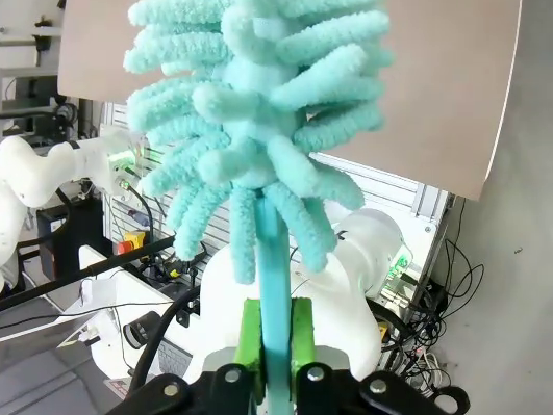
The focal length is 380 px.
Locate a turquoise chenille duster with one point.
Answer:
(253, 92)

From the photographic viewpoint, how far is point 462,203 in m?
1.338

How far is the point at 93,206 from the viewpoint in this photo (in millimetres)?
2417

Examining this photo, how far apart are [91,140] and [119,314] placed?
1.896 feet

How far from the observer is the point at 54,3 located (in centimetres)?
244.6

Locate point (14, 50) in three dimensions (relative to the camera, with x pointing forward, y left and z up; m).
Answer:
(2.316, 2.103, 1.297)

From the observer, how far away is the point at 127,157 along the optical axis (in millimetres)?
1059

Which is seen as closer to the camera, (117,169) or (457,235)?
(117,169)

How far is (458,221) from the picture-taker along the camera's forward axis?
4.458 feet

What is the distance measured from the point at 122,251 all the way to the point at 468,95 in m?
1.025

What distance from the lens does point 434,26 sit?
1.598ft

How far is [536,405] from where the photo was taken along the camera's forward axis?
1.260 m

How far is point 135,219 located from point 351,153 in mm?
806

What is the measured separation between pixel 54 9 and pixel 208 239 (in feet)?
9.263

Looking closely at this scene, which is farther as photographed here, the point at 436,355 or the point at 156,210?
the point at 436,355

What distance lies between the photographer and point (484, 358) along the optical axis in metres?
1.380

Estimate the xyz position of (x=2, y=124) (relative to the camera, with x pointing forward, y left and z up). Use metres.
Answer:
(1.841, 1.680, 0.534)

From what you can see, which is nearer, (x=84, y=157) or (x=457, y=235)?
(x=84, y=157)
